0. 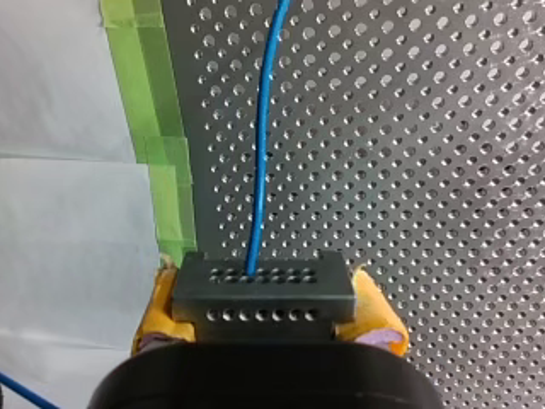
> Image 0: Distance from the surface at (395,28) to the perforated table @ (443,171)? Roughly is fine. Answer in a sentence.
Going straight from the perforated table @ (443,171) to the surface at (395,28) covers 126 mm.
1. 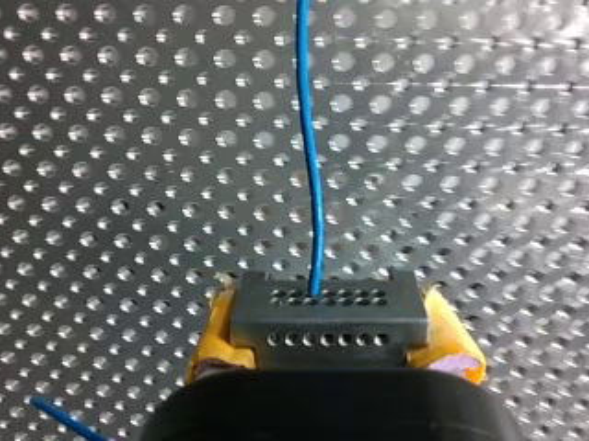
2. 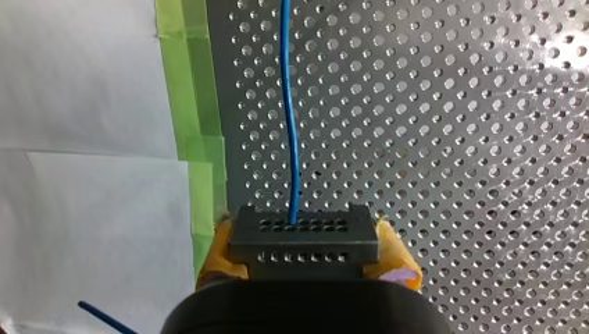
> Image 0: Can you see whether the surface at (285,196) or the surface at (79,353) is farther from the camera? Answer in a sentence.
Given the surface at (285,196) and the surface at (79,353), the farther one from the lens is the surface at (79,353).
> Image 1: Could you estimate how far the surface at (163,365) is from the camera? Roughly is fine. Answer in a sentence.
The camera is separated from the surface at (163,365) by 344 mm.
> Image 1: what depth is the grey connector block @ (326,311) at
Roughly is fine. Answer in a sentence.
The distance between the lens and the grey connector block @ (326,311) is 117 mm.
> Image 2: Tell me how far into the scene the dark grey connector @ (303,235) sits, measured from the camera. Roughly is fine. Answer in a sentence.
By my estimate, the dark grey connector @ (303,235) is 119 mm from the camera.
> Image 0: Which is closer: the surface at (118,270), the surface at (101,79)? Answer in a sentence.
Looking at the surface at (118,270) and the surface at (101,79), what sits nearer the lens is the surface at (101,79).
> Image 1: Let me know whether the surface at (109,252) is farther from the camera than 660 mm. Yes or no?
no
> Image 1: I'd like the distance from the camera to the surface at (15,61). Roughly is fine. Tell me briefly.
The surface at (15,61) sits 297 mm from the camera.
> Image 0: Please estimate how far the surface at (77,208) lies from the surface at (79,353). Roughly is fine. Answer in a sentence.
The estimated distance from the surface at (79,353) to the surface at (77,208) is 205 mm.
